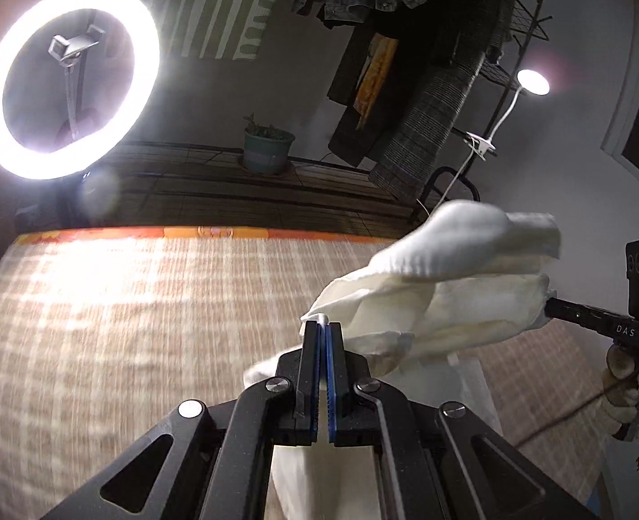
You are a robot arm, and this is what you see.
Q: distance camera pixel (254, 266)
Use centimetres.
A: roughly 37.3 centimetres
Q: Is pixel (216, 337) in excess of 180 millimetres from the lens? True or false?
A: true
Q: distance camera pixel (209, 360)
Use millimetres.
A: roughly 251 millimetres
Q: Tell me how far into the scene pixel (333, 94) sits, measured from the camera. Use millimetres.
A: roughly 809 millimetres
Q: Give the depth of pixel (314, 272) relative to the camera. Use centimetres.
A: roughly 39.9 centimetres
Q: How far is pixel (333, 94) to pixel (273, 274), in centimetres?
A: roughly 72.5 centimetres
